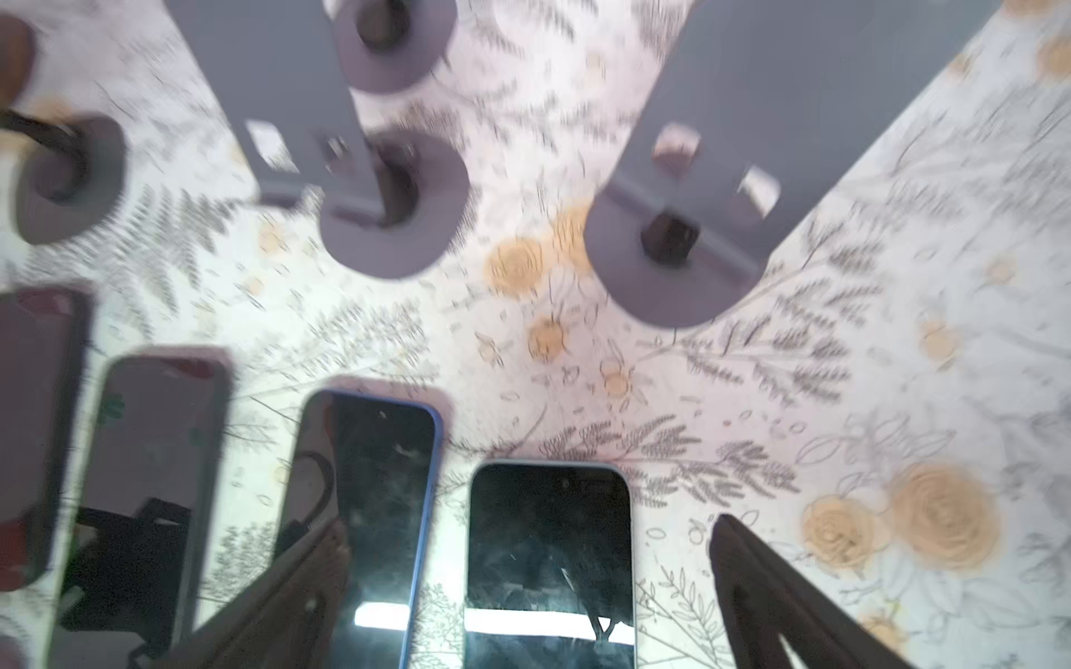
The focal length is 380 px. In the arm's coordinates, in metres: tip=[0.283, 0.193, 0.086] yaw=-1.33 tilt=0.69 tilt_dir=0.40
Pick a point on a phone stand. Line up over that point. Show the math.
Phone stand: at (724, 173)
Where the gripper would land: (547, 482)
Offset right in the picture ≈ 0.062 m
Offset up in the picture ≈ 0.097 m
Picture right, in the arm's axes = (cos(yaw), sin(yaw)) = (cos(-1.33), sin(-1.33)) = (0.238, -0.971)
Picture up, in the arm's axes = (-sin(yaw), cos(yaw)) = (0.971, 0.238)
Move = offset right × picture right + offset up × picture up = 0.062 × (0.238, -0.971) + 0.097 × (0.971, 0.238) = (0.109, -0.037) m
New position = tip + move = (0.283, 0.193) + (0.109, -0.037) = (0.392, 0.156) m
Length of the move = √(0.109² + (-0.037)²) = 0.115 m
Lined up already (within 0.02 m)? 0.115 ≥ 0.02, so no
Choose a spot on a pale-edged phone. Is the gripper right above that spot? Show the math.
Pale-edged phone: at (547, 551)
Where the gripper would land: (547, 482)
Offset right in the picture ≈ -0.001 m
Offset up in the picture ≈ -0.028 m
Picture right, in the arm's axes = (cos(yaw), sin(yaw)) = (cos(-1.33), sin(-1.33)) = (0.238, -0.971)
Picture up, in the arm's axes = (-sin(yaw), cos(yaw)) = (0.971, 0.238)
Move = offset right × picture right + offset up × picture up = -0.001 × (0.238, -0.971) + (-0.028) × (0.971, 0.238) = (-0.027, -0.006) m
New position = tip + move = (0.283, 0.193) + (-0.027, -0.006) = (0.256, 0.187) m
Length of the move = √((-0.027)² + (-0.006)²) = 0.028 m
Lined up (within 0.02 m)? 0.028 ≥ 0.02, so no
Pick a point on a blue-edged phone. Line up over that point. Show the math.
Blue-edged phone: at (371, 492)
Where the gripper would land: (547, 482)
Offset right in the picture ≈ -0.081 m
Offset up in the picture ≈ -0.005 m
Picture right, in the arm's axes = (cos(yaw), sin(yaw)) = (cos(-1.33), sin(-1.33)) = (0.238, -0.971)
Picture up, in the arm's axes = (-sin(yaw), cos(yaw)) = (0.971, 0.238)
Move = offset right × picture right + offset up × picture up = -0.081 × (0.238, -0.971) + (-0.005) × (0.971, 0.238) = (-0.024, 0.077) m
New position = tip + move = (0.283, 0.193) + (-0.024, 0.077) = (0.259, 0.270) m
Length of the move = √((-0.024)² + 0.077²) = 0.081 m
Lined up already (within 0.02 m)? 0.081 ≥ 0.02, so no
